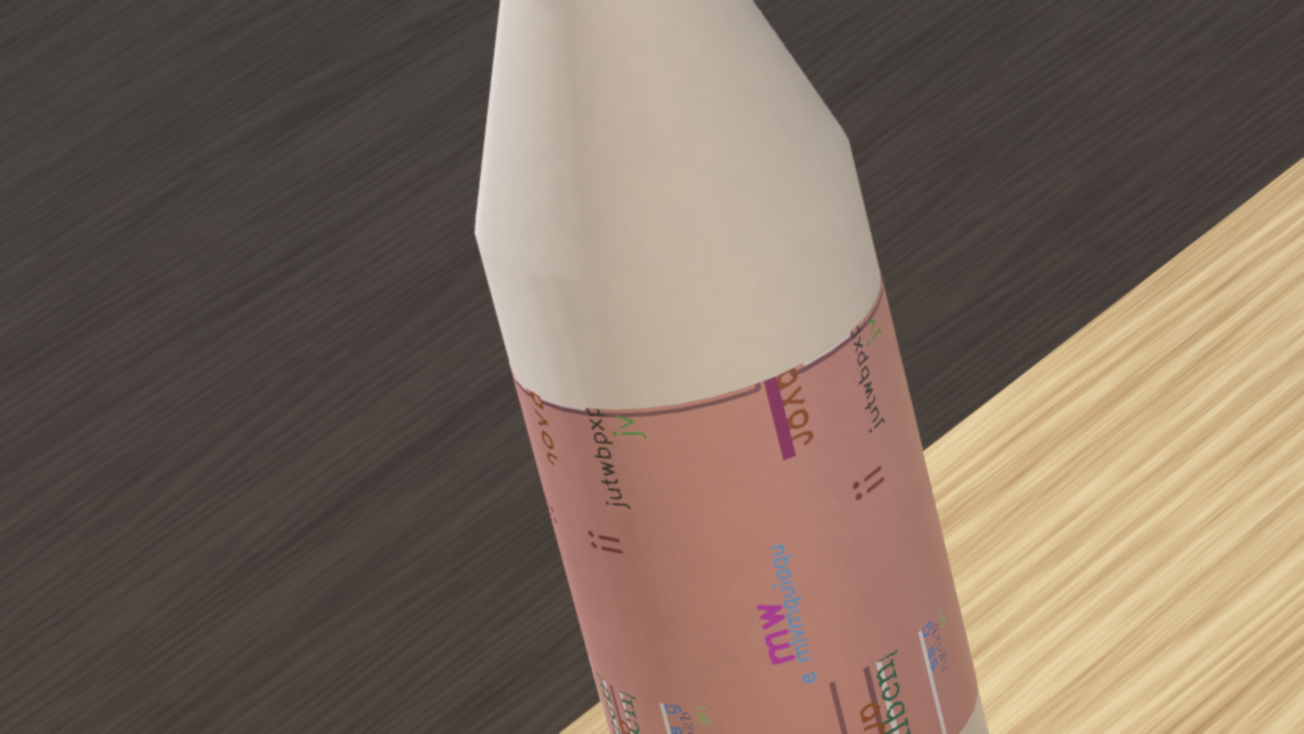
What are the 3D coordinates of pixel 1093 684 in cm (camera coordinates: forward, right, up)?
(102.2, 7.7, -5.6)

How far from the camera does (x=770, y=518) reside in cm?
90.3

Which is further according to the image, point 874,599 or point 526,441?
point 526,441

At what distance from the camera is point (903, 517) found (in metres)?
0.92

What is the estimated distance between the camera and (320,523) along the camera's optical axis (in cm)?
330.5

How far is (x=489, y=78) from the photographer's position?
3.83 m

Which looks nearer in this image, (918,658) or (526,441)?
(918,658)

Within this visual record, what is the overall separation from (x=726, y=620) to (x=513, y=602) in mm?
2258

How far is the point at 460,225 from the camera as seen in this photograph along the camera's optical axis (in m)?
3.63

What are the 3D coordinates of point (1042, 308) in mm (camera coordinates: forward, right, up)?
(3337, 223, 33)

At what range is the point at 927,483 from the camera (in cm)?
92.9

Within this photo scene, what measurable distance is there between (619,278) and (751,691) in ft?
0.24

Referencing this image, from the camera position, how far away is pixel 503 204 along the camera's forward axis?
896 millimetres

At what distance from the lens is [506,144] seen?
0.89 m

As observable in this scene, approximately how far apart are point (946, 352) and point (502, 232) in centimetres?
242.5

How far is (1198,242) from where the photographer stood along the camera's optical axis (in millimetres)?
1171

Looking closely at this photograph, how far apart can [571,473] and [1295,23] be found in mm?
2742

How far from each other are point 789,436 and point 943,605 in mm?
49

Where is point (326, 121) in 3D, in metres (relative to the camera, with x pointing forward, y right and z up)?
(3.831, -0.214, 0.161)

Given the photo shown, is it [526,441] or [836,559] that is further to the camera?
[526,441]

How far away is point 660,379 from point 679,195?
3.0cm
